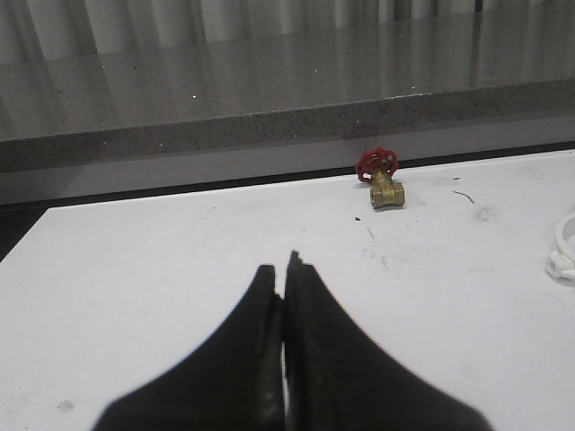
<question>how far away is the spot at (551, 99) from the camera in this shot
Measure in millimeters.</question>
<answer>532</answer>
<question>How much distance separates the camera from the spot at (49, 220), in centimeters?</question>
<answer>54.9</answer>
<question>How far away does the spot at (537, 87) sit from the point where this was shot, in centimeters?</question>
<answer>52.4</answer>
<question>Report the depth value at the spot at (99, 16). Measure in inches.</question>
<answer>41.2</answer>
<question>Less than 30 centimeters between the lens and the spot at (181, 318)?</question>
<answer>no</answer>
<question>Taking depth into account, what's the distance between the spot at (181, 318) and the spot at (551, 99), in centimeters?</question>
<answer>48.7</answer>
